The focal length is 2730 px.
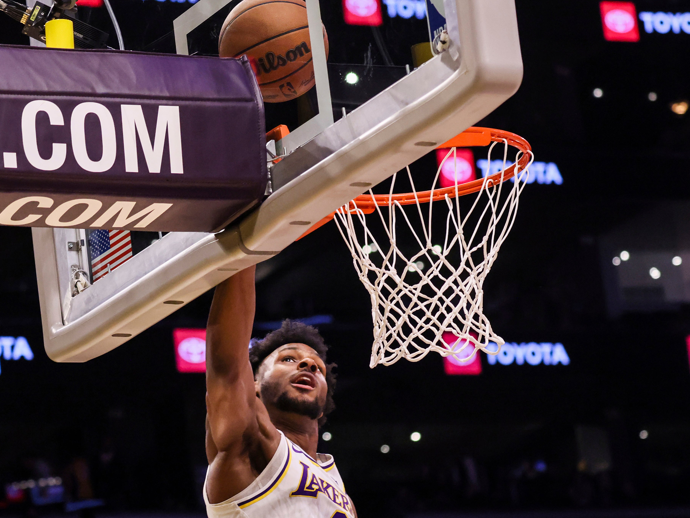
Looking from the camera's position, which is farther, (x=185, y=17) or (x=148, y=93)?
(x=185, y=17)

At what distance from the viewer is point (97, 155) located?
214 inches

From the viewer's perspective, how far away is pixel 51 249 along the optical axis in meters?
7.74

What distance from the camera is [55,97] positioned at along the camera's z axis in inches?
214

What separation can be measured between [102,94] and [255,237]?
528mm

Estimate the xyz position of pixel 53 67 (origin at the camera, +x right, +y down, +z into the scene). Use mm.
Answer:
(-587, -387, 5501)

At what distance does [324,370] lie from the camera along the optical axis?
8.78 meters

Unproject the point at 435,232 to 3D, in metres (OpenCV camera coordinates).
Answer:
(0.47, -0.14, 14.31)

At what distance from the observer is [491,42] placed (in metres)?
4.94

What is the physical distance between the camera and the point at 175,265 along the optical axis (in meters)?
6.35

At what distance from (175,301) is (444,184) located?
12.8 m

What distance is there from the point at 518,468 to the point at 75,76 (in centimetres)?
3588

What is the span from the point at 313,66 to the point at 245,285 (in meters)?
1.33

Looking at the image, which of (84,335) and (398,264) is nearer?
(84,335)

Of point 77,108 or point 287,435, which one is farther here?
point 287,435

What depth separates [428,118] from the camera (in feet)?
16.9

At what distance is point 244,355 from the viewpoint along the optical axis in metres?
7.38

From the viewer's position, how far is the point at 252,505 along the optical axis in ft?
25.6

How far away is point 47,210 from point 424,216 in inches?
494

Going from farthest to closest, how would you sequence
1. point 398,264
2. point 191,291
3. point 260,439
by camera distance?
point 398,264 > point 260,439 > point 191,291

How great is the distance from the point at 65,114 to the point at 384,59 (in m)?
0.65

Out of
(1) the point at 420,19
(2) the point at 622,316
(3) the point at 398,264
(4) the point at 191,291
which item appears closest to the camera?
(1) the point at 420,19

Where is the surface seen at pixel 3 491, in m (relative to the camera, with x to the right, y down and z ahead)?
(-4.15, 2.83, 33.04)
